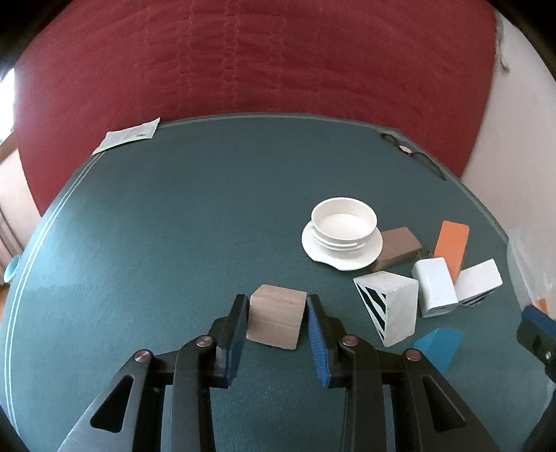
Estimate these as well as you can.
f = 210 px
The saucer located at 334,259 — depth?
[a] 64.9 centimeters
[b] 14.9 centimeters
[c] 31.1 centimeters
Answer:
[b]
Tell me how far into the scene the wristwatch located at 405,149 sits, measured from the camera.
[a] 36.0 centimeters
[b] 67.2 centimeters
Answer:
[a]
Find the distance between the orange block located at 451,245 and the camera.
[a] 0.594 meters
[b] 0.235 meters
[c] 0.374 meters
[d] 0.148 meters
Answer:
[d]
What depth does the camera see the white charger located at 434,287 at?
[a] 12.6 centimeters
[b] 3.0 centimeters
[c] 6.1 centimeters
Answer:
[a]
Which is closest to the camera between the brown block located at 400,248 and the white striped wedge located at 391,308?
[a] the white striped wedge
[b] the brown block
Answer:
[a]
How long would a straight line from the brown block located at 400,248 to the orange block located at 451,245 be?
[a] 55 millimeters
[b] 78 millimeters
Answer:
[a]
